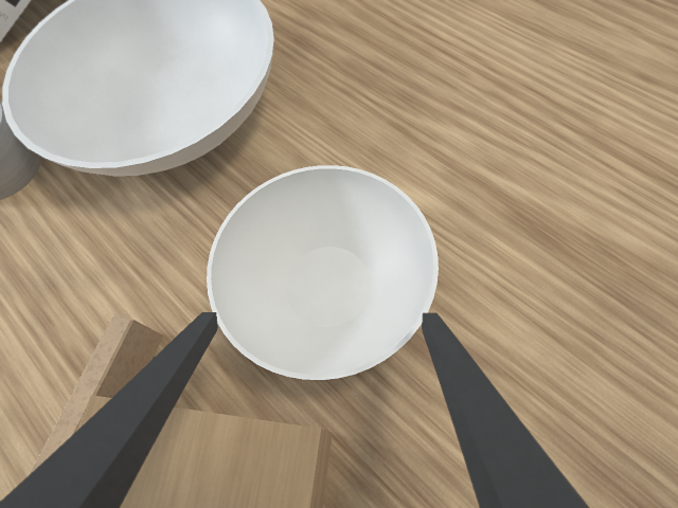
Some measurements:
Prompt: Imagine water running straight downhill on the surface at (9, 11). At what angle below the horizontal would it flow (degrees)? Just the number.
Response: 90

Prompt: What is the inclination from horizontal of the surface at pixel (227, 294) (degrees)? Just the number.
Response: 60

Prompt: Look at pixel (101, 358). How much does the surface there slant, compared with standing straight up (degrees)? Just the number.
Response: 90

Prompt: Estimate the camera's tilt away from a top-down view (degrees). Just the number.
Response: 25

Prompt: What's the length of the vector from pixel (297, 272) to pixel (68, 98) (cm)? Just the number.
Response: 16.5

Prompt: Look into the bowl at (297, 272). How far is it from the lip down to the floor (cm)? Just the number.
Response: 2.7

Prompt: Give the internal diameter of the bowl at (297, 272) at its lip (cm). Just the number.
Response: 8.6

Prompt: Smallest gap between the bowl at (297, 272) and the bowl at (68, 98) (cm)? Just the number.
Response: 3.3

